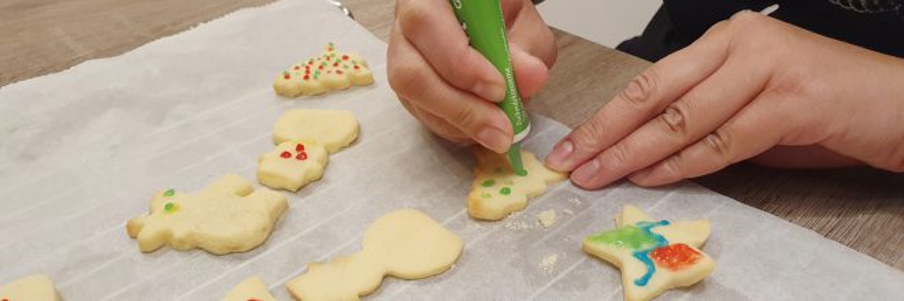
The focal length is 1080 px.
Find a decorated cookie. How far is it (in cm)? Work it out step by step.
Location: (210, 218)
Endpoints: (126, 229), (288, 205)
Span in pixels = √((288 - 126)² + (229 - 205)²) = 164 px
True span ≈ 8.2 cm
Depth = focal length · true span / span in pixels = 1080 · 8.2 / 164 = 54.0 cm
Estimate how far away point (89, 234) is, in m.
0.544
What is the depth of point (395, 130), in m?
0.623
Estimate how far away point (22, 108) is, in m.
0.643
